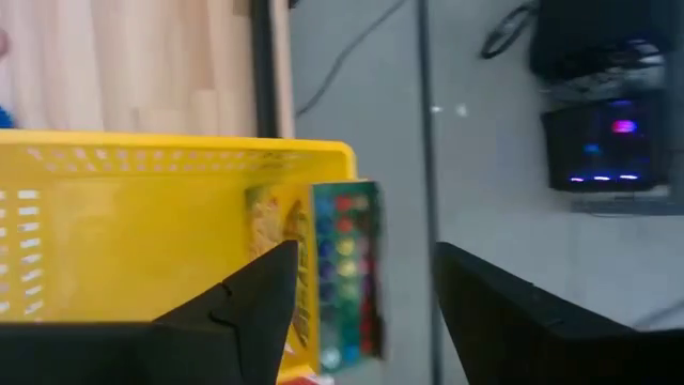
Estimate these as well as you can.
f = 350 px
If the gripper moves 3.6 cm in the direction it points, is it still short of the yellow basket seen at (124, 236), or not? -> yes
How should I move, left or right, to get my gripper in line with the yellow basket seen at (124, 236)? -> left
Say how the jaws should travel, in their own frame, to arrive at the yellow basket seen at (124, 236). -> left 12.1 cm, down 2.7 cm, forward 6.1 cm
